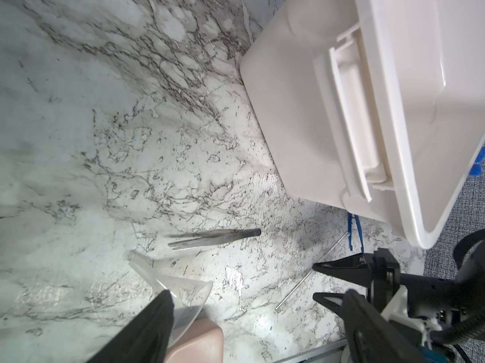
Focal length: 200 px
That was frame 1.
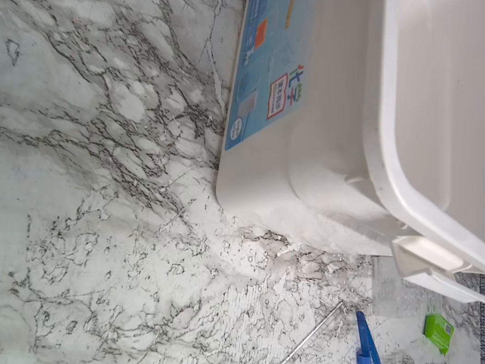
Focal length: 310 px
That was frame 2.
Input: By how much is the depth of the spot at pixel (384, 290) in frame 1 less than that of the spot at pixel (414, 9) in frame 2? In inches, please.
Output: 7.5 inches.
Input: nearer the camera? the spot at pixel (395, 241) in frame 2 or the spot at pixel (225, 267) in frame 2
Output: The spot at pixel (395, 241) in frame 2.
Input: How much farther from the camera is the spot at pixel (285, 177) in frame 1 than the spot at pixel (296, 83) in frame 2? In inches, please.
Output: 1.7 inches.
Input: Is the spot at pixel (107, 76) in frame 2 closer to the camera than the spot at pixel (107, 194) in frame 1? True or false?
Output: False.
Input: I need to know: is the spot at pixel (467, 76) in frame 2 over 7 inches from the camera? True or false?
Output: True.
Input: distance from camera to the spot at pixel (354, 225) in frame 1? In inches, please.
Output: About 15.5 inches.
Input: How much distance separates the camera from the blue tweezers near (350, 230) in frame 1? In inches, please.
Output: About 15.0 inches.
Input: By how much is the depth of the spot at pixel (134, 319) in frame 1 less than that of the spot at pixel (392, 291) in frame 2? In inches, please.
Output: 15.6 inches.
